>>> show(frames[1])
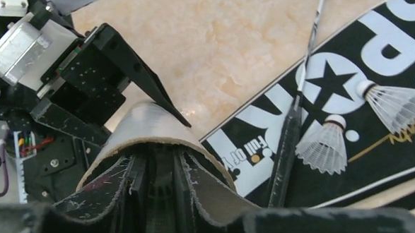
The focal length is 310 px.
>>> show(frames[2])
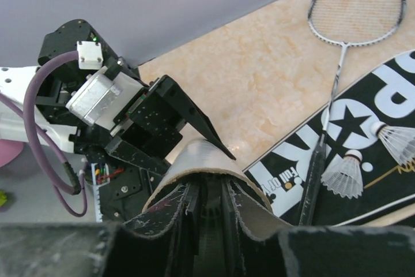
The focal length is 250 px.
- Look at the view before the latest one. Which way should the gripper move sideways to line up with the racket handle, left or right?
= right
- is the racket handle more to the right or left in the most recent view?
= right
